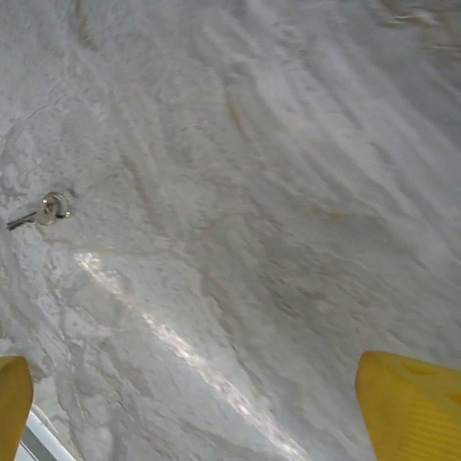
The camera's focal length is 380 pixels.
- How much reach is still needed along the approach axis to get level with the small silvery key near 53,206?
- The gripper's remaining advance to be level with the small silvery key near 53,206 is 11.2 centimetres.
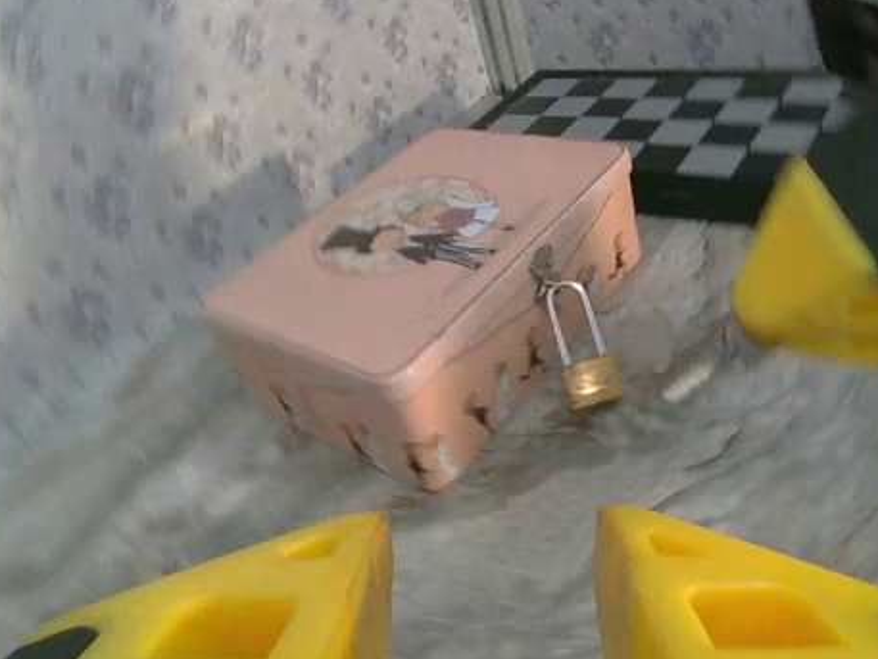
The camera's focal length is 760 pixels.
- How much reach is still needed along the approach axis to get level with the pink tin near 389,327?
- The gripper's remaining advance to be level with the pink tin near 389,327 is 27.0 centimetres.
